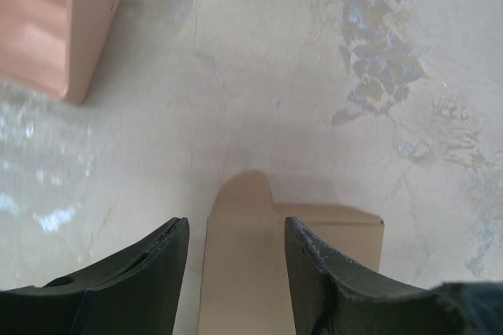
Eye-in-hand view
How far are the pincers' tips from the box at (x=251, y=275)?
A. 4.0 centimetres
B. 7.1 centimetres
B
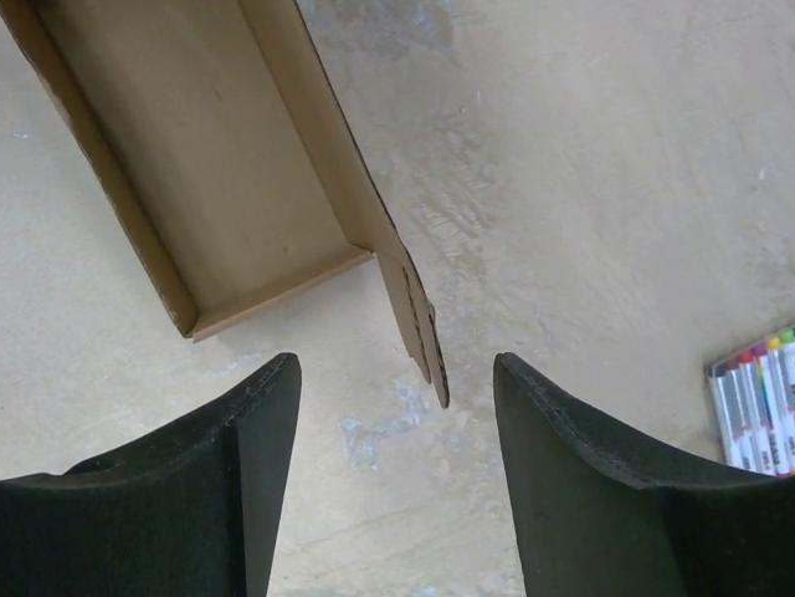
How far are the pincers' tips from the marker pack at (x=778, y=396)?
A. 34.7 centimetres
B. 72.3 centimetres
A
